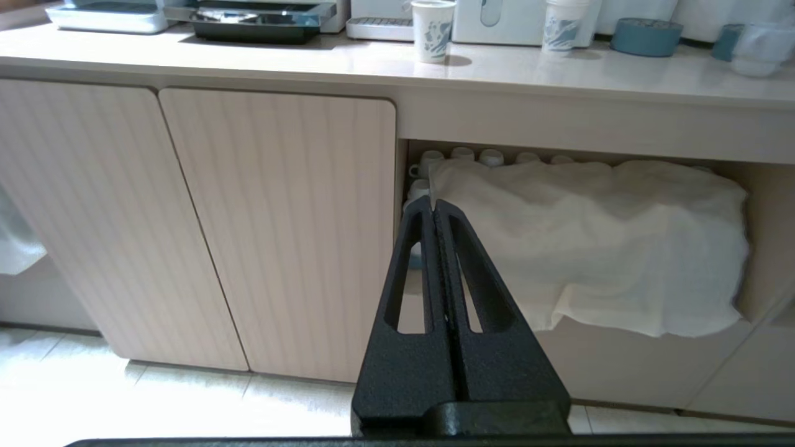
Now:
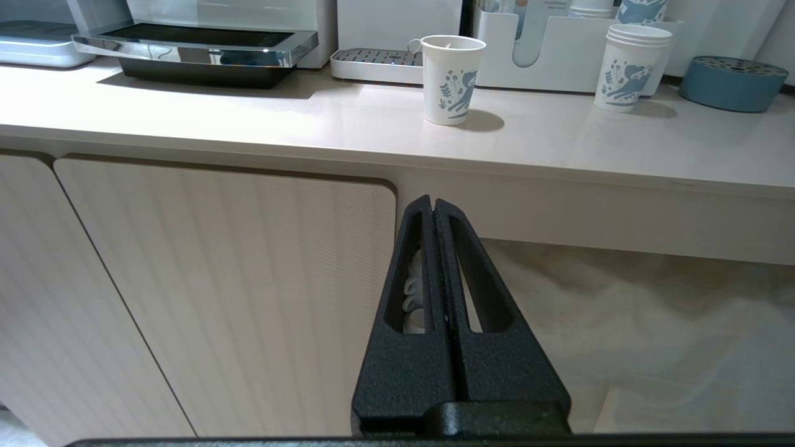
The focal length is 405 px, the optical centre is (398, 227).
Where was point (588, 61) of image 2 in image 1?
[537, 21]
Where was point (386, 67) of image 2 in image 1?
[387, 29]
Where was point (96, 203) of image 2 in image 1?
[184, 123]
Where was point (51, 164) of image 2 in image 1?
[156, 93]
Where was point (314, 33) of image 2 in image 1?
[334, 4]
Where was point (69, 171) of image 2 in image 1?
[169, 98]
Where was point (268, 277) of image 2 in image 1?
[304, 179]
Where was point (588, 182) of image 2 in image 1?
[525, 94]
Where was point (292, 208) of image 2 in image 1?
[323, 120]
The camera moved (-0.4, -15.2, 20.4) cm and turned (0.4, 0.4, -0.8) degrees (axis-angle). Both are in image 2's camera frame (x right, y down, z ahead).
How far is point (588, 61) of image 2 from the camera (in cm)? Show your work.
Same point in image 1: (537, 21)
Lens distortion: small
Corrected for the turn = (537, 21) rotated by (-0.4, -0.4, 0.8) degrees = (536, 27)
Shift in x = 536 - 588 = -52 px
Pixels from centre = 536 - 398 = 138 px
Depth = (focal length * move right - pixels from centre * move ahead) / shift = (405 * (-0.4) - 138 * 20.4) / (-52) = (-162 - 2815.2) / (-52) = -2977.2 / (-52) = 57.3 cm
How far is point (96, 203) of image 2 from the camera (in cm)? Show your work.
Same point in image 1: (184, 123)
Lens distortion: small
Corrected for the turn = (184, 123) rotated by (-0.4, -0.4, 0.8) degrees = (182, 123)
Shift in x = 182 - 96 = 86 px
Pixels from centre = 182 - 398 = -216 px
Depth = (focal length * move right - pixels from centre * move ahead) / shift = (405 * (-0.4) - (-216) * 20.4) / 86 = (-162 - (-4406.4)) / 86 = 4244.4 / 86 = 49.4 cm
